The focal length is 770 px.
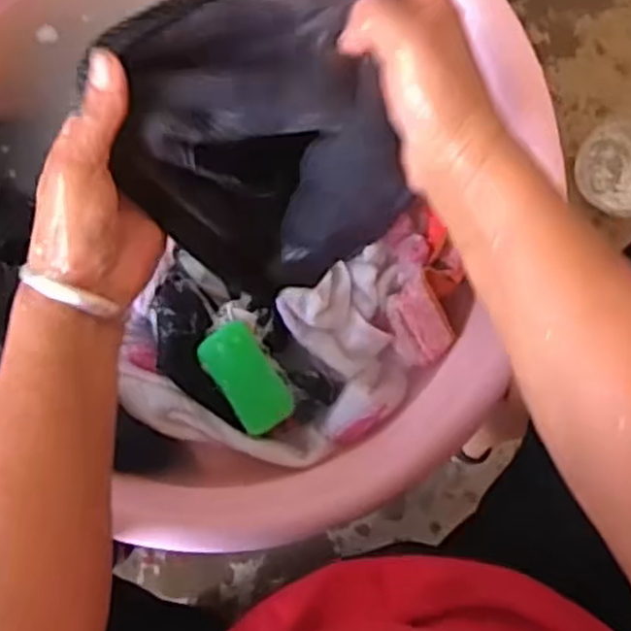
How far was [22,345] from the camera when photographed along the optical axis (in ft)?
1.267

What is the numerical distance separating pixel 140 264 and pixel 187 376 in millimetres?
269

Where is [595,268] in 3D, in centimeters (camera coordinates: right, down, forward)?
(13.2, -2.1, 38.2)

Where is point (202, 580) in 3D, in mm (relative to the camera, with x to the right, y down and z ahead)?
(-127, 298, 840)

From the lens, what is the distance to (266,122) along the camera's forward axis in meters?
0.418

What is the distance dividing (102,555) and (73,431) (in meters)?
0.065

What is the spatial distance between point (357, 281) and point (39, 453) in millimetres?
409

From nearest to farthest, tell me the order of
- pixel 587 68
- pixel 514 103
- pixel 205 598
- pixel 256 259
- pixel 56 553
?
pixel 56 553 → pixel 256 259 → pixel 514 103 → pixel 205 598 → pixel 587 68

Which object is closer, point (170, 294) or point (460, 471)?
point (170, 294)

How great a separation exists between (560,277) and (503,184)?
55mm

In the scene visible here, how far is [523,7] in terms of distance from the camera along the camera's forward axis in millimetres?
907

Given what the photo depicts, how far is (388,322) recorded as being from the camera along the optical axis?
0.732 meters

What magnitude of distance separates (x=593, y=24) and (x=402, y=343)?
0.469m

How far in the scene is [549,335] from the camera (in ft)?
1.302

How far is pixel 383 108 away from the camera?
0.418 metres

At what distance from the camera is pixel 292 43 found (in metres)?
0.410

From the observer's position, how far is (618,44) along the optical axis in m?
0.940

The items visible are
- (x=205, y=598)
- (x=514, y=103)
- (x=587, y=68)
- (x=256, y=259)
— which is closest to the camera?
(x=256, y=259)

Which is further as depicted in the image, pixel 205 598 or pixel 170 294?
pixel 205 598

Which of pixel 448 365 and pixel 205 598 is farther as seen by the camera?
pixel 205 598

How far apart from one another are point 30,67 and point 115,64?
1.140 ft

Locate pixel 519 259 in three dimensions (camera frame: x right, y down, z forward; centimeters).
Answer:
(10.1, -2.7, 40.2)

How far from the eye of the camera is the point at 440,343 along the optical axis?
0.737m
